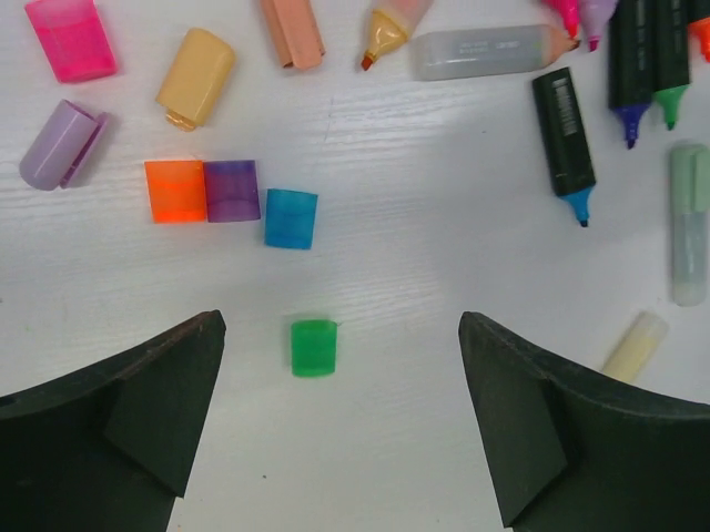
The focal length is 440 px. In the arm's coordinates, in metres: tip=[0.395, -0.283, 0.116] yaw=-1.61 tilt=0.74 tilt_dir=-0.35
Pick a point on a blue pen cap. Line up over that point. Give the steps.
Blue pen cap: pixel (290, 207)
Where the gripper would land: (299, 267)
Gap right in the image ~ -0.006 m
Gap up in the image ~ 0.035 m
Image right, in the arm's axes = (cos(yaw), sin(yaw)) = (cos(-1.61), sin(-1.61)) = (-0.039, -0.999)
Image up, in the arm's axes = (-sin(yaw), cos(yaw)) = (0.999, -0.039)
Move = gap right * image right + gap up * image up = -0.006 * (-0.039, -0.999) + 0.035 * (0.999, -0.039) = (0.035, 0.005) m
Goal = tip + move = (0.395, -0.283) + (0.035, 0.005) = (0.430, -0.278) m
Length of the move = sqrt(0.035**2 + 0.005**2) = 0.035 m
Already lined up (within 0.02 m)? 0.035 >= 0.02, so no
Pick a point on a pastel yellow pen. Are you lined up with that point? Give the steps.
Pastel yellow pen: pixel (395, 19)
Where the gripper would land: (299, 267)
Gap right in the image ~ 0.050 m
Gap up in the image ~ 0.129 m
Image right, in the arm's axes = (cos(yaw), sin(yaw)) = (cos(-1.61), sin(-1.61)) = (-0.039, -0.999)
Image up, in the arm's axes = (-sin(yaw), cos(yaw)) = (0.999, -0.039)
Move = gap right * image right + gap up * image up = 0.050 * (-0.039, -0.999) + 0.129 * (0.999, -0.039) = (0.127, -0.055) m
Goal = tip + move = (0.395, -0.283) + (0.127, -0.055) = (0.522, -0.338) m
Length of the move = sqrt(0.127**2 + (-0.055)**2) = 0.138 m
Lined up (within 0.02 m)? 0.138 >= 0.02, so no
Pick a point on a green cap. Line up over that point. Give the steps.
Green cap: pixel (314, 337)
Where the gripper would land: (299, 267)
Gap right in the image ~ 0.006 m
Gap up in the image ~ -0.039 m
Image right, in the arm's axes = (cos(yaw), sin(yaw)) = (cos(-1.61), sin(-1.61)) = (-0.039, -0.999)
Image up, in the arm's axes = (-sin(yaw), cos(yaw)) = (0.999, -0.039)
Move = gap right * image right + gap up * image up = 0.006 * (-0.039, -0.999) + (-0.039) * (0.999, -0.039) = (-0.039, -0.004) m
Goal = tip + move = (0.395, -0.283) + (-0.039, -0.004) = (0.356, -0.287) m
Length of the move = sqrt((-0.039)**2 + (-0.004)**2) = 0.039 m
Already lined up (within 0.02 m)? 0.039 >= 0.02, so no
